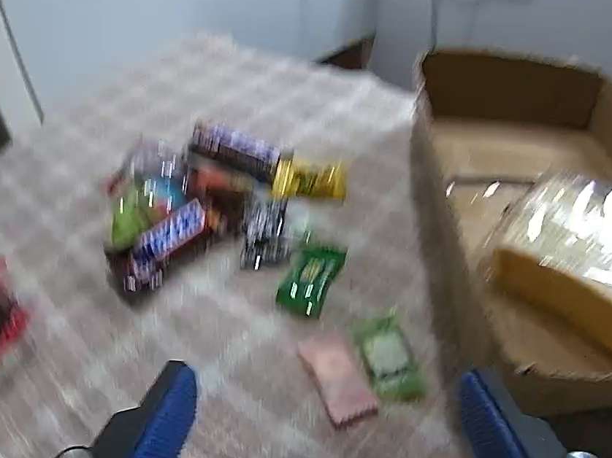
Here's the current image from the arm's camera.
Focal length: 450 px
For a two-finger grasp, how wide is the pink packet?
2.1cm.
depth from camera for the loaf-like package
[A] 42.6cm [B] 19.9cm
B
Compute the depth of the pink packet in camera coordinates.
[A] 35.4cm [B] 12.1cm [C] 20.7cm [D] 7.1cm
C
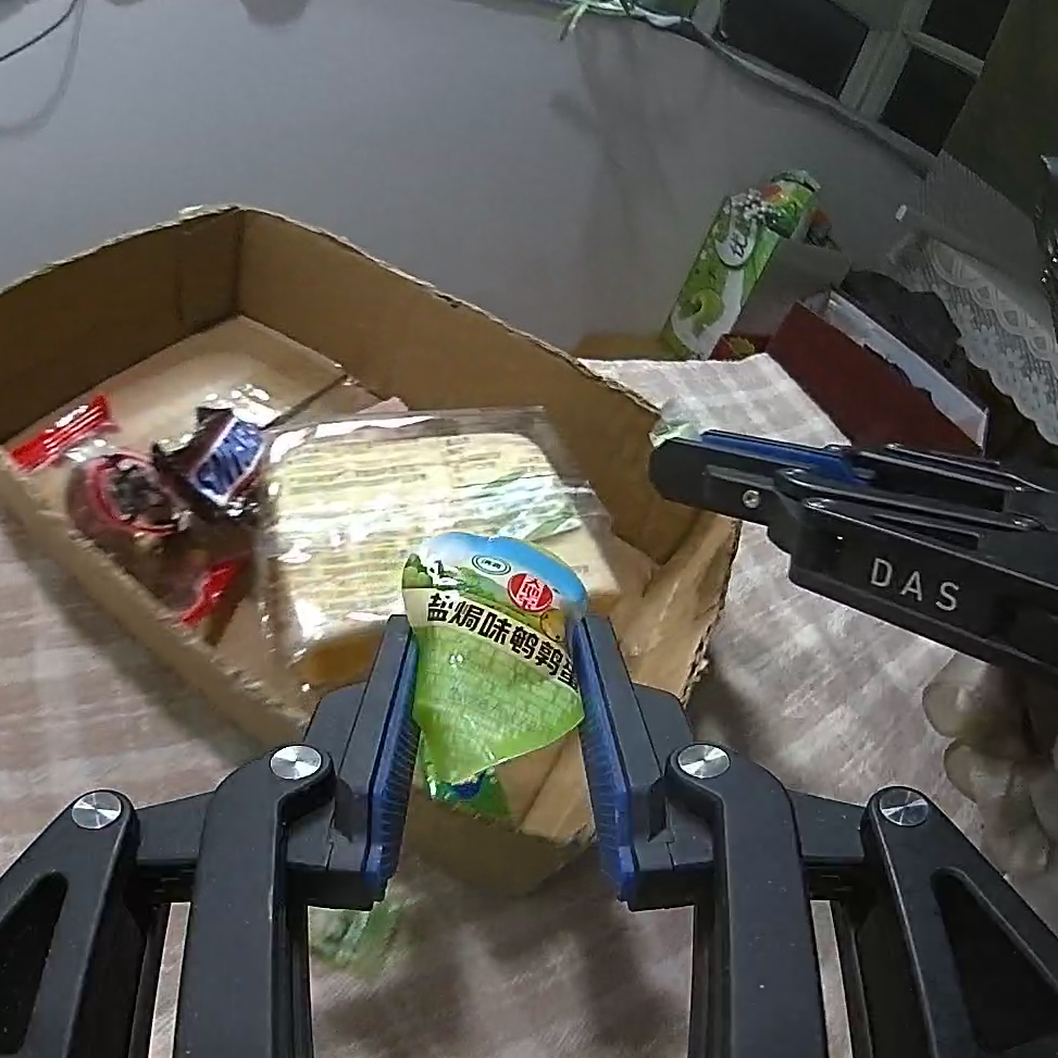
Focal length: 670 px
For a two-finger grasp, how wide is the green snack packet @ (490,606)?
2.6cm.
depth from camera for the green snack packet @ (490,606)
[A] 11.1cm [B] 5.5cm
A
Compute the depth of the cardboard box @ (176,311) in camera coordinates.
[A] 15.0cm [B] 28.2cm
B
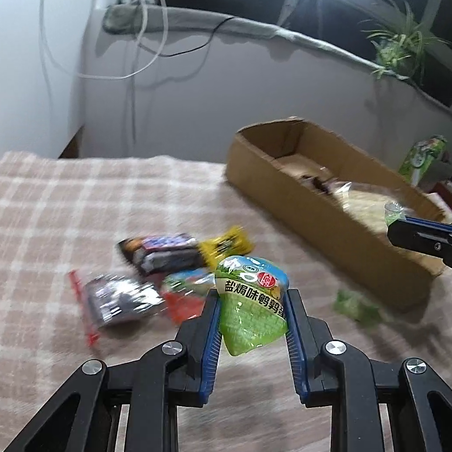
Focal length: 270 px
depth from camera for the plant
[A] 257.8cm [B] 120.2cm [C] 56.0cm [D] 553.0cm
C
Compute the depth of the yellow packet @ (233,242) in camera coordinates.
[A] 23.8cm [B] 36.8cm
A
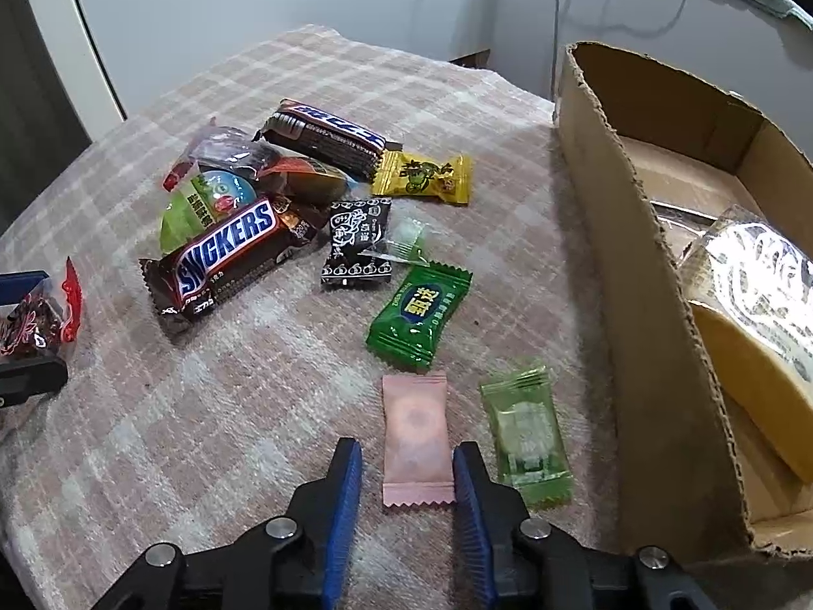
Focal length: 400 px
depth from camera for the pale pink sachet
[A] 21.8cm [B] 12.2cm [C] 6.8cm [D] 3.8cm
B
Compute the depth of the yellow packet in camera coordinates.
[A] 18.2cm [B] 26.9cm
A
